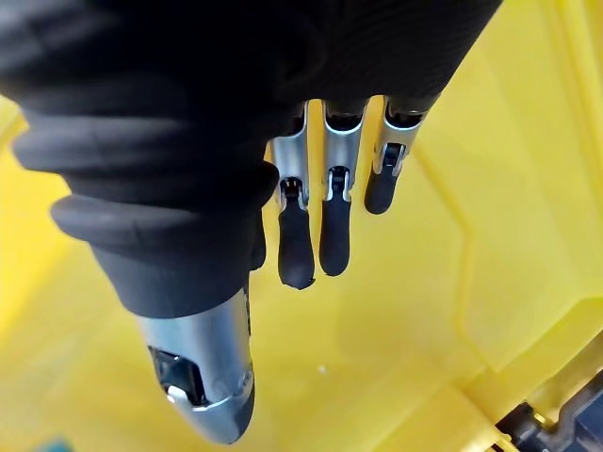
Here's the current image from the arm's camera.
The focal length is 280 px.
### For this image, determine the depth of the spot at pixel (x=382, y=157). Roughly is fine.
12cm

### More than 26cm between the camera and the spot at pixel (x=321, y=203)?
no

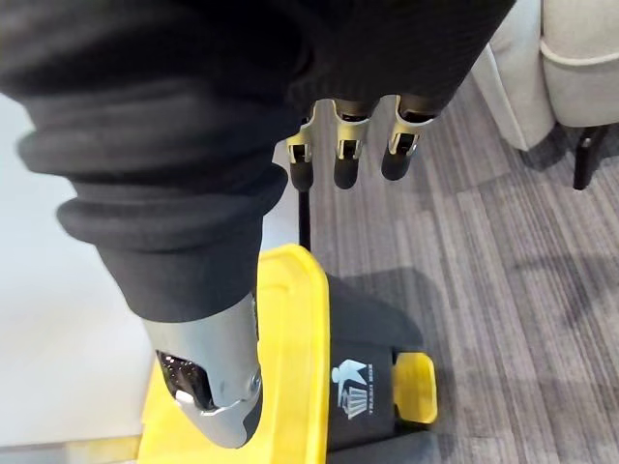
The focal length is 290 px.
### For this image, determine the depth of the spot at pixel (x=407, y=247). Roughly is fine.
74cm

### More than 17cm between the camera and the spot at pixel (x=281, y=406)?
yes

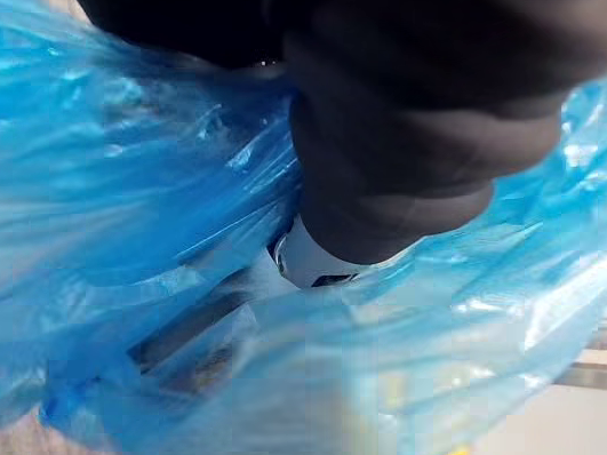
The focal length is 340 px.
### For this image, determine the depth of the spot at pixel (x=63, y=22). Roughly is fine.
11cm

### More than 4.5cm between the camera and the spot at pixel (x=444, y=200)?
yes

